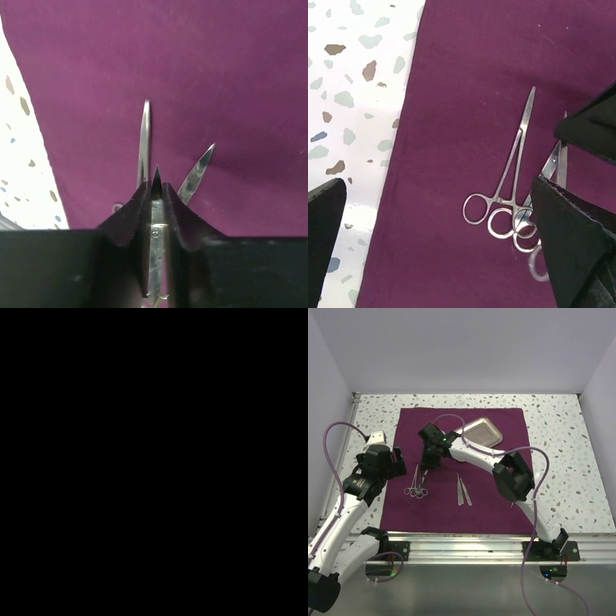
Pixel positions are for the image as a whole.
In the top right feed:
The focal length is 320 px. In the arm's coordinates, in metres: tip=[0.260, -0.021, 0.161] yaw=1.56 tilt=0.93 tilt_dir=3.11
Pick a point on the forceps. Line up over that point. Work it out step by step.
Forceps: at (515, 149)
Going straight down, the gripper lands at: (441, 169)
Offset right in the picture ≈ 0.071 m
Offset up in the picture ≈ 0.019 m
Picture right, in the arm's axes = (cos(yaw), sin(yaw)) = (cos(1.56), sin(1.56)) = (0.011, 1.000)
Picture up, in the arm's axes = (-sin(yaw), cos(yaw)) = (-1.000, 0.011)
Move = offset right * picture right + offset up * picture up = 0.071 * (0.011, 1.000) + 0.019 * (-1.000, 0.011) = (-0.018, 0.071) m
Goal = tip + move = (0.260, -0.021) + (-0.018, 0.071) = (0.242, 0.050) m
Length of the move = sqrt((-0.018)^2 + 0.071^2) = 0.073 m
Lined up already (within 0.02 m)? 0.073 >= 0.02, so no
